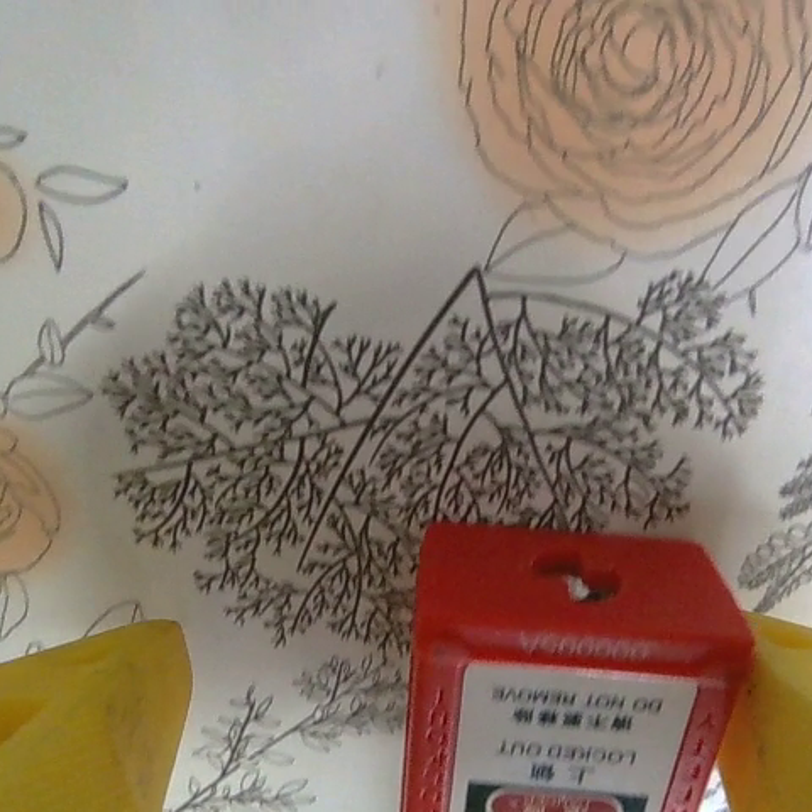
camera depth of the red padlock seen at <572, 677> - 7.5 cm
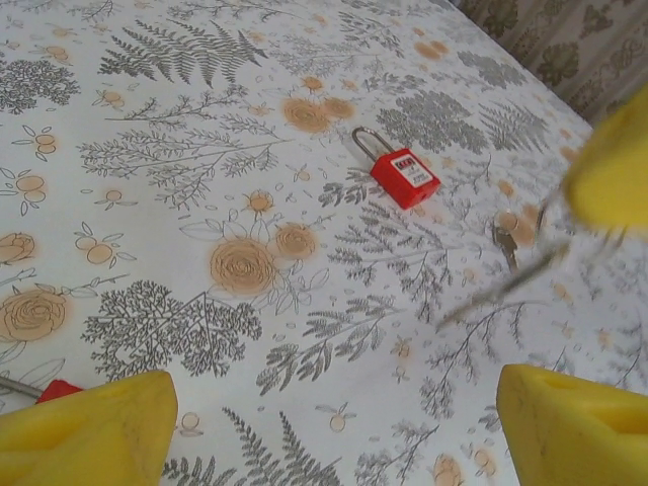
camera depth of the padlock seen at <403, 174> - 31.8 cm
